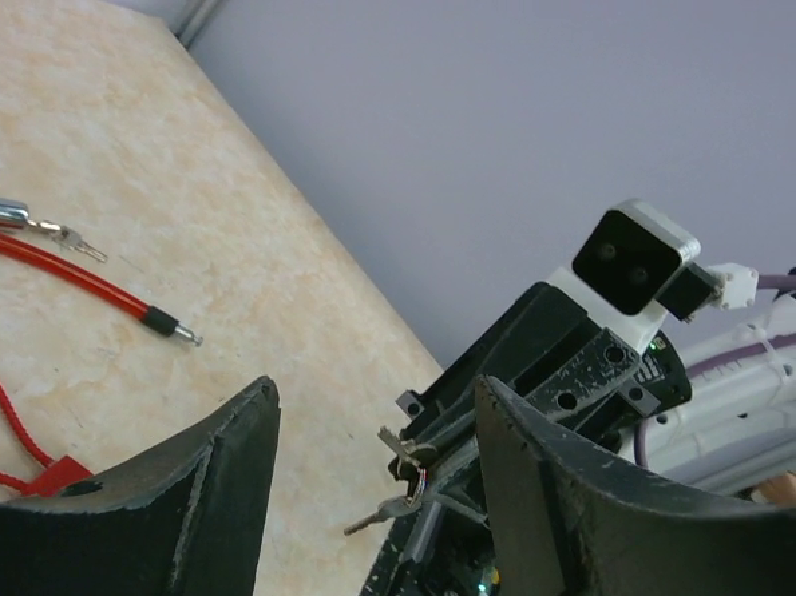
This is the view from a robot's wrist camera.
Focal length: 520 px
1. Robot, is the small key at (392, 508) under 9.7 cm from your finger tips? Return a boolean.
true
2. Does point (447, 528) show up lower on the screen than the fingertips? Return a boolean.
true
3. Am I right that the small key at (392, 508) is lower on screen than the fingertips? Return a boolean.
true
